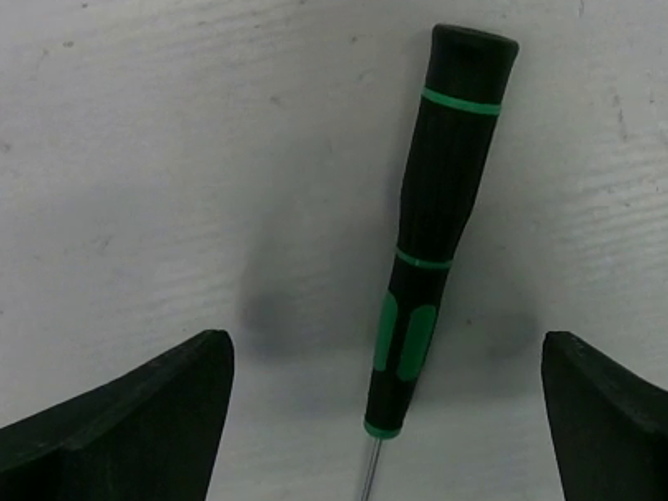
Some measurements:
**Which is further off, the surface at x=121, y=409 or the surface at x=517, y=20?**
The surface at x=517, y=20

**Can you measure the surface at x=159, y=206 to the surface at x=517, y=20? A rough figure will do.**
Roughly 3 inches

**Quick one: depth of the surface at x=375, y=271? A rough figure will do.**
Roughly 6 inches

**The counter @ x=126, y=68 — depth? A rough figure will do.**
Roughly 6 inches

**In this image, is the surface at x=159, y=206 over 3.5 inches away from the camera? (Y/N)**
Y

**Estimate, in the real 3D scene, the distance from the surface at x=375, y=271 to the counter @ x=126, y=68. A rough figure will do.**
Roughly 3 inches

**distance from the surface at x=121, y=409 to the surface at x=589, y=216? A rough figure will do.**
Roughly 4 inches

